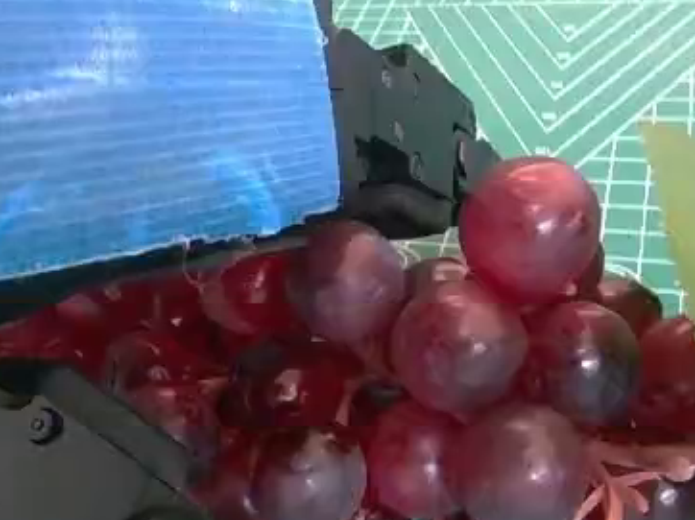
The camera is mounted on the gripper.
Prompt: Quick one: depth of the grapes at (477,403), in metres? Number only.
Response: 0.104

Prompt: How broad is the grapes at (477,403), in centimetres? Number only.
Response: 1.9

